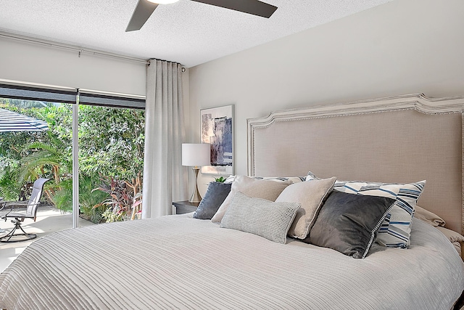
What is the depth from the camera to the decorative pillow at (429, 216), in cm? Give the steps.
Edge pixels: (414, 210), (445, 225)
Actual size parallel to the image plane ≈ 23.0 cm
Apparent size = √((445 − 414)² + (225 − 210)²) = 34 px
Focal length ≈ 350 px
Distance = focal length × actual size ÷ apparent size = 350 × 23.0 ÷ 34 = 236.8 cm
